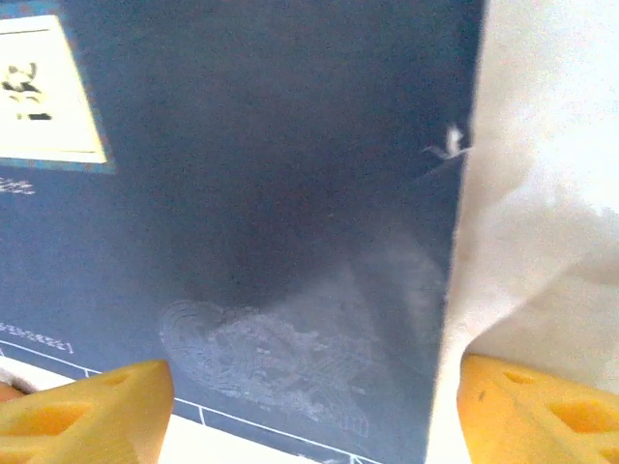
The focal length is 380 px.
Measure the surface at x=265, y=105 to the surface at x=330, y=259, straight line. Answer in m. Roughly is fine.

0.03 meters

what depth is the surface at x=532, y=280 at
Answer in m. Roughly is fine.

0.07 meters

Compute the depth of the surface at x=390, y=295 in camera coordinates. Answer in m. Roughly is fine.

0.08 meters

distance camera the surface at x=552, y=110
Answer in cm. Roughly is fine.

6 centimeters

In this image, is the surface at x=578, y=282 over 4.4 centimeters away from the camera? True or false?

True

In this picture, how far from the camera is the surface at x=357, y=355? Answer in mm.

93 millimeters

